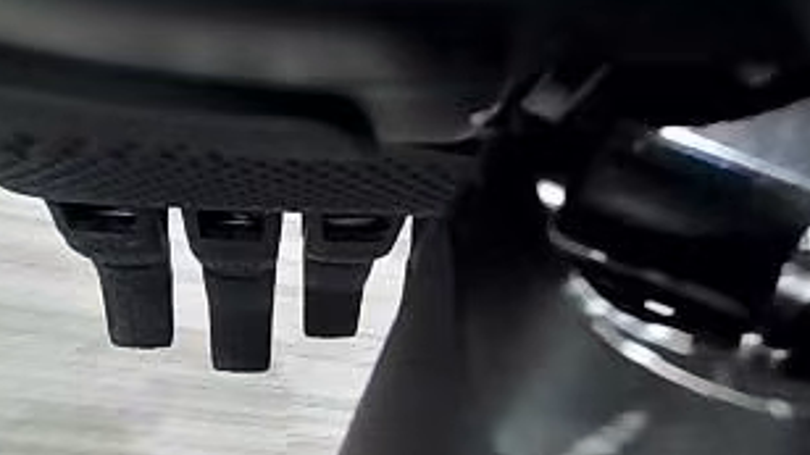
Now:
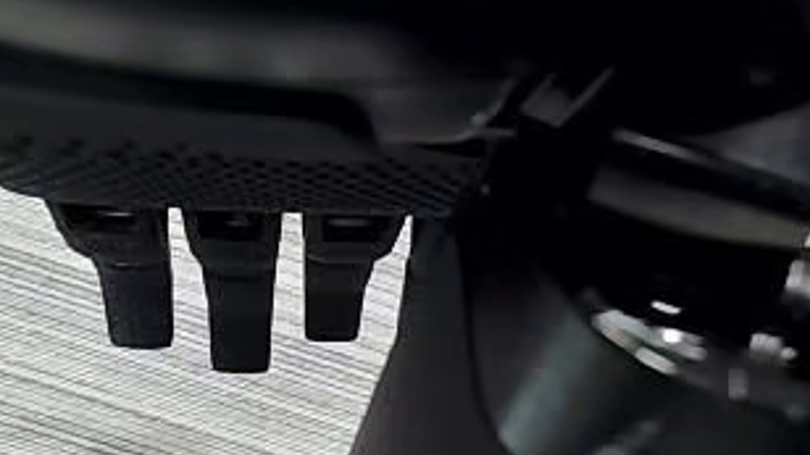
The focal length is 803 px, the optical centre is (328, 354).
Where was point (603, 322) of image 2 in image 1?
moved
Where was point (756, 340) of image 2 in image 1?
on the gripper
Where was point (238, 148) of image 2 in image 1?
on the gripper
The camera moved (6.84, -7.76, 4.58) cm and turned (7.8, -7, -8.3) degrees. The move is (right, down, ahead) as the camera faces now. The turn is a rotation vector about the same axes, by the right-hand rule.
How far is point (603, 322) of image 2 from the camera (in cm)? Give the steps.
Same point in image 1: it moved, so can't triangulate
Depth ≈ 7.5 cm
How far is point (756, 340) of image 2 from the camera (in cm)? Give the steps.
Same point in image 1: it moves with the camera, so can't triangulate
Depth ≈ 7.6 cm
